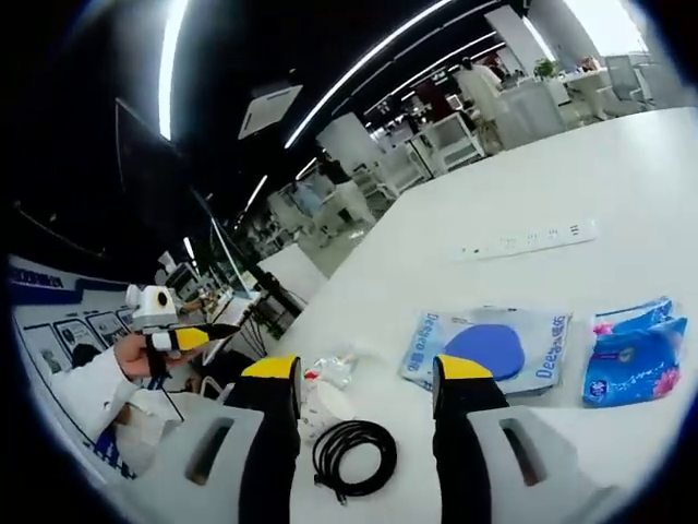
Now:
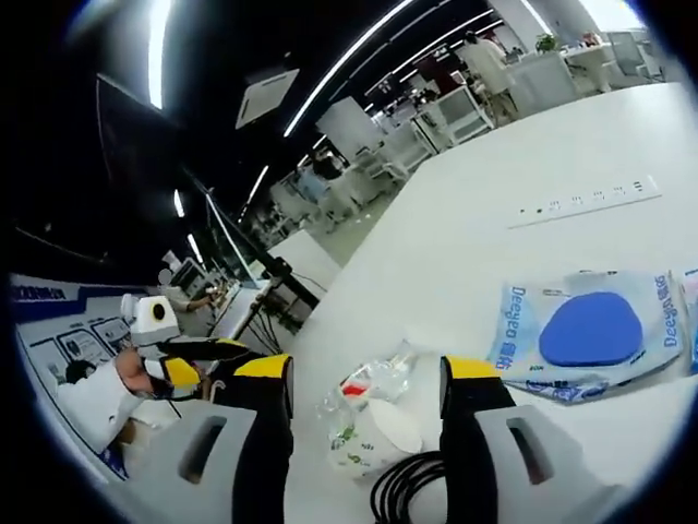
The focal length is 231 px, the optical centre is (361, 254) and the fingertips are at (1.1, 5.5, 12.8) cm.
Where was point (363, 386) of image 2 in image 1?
[317, 373]
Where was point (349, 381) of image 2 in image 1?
[310, 369]
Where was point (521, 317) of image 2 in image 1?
[430, 335]
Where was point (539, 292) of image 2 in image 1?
[449, 319]
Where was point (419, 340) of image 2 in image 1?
[360, 346]
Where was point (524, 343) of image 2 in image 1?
[429, 354]
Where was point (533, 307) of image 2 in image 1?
[442, 329]
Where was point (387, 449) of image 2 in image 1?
[326, 415]
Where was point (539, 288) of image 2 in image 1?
[449, 316]
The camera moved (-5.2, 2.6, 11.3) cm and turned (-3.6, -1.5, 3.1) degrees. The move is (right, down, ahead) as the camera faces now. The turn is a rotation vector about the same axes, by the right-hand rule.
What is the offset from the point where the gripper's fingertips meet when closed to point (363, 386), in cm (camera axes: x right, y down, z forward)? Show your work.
In image 1: (317, 373)
Lens distortion: too large to triangulate
Depth by eye ≈ 21.8 cm
Right of the camera ≈ 0.2 cm
Down from the camera ≈ 14.2 cm
From the fingertips = (right, down, depth) - fingertips = (0.2, 14.2, 21.8) - (1.1, 5.5, 12.8) = (-0.9, 8.7, 9.0) cm
Between the fingers? no
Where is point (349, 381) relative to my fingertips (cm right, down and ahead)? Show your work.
In image 1: (310, 369)
Lens distortion: too large to triangulate
Depth by eye ≈ 23.4 cm
Right of the camera ≈ -1.4 cm
Down from the camera ≈ 14.4 cm
From the fingertips = (right, down, depth) - fingertips = (-1.4, 14.4, 23.4) - (1.1, 5.5, 12.8) = (-2.5, 8.9, 10.6) cm
Between the fingers? no
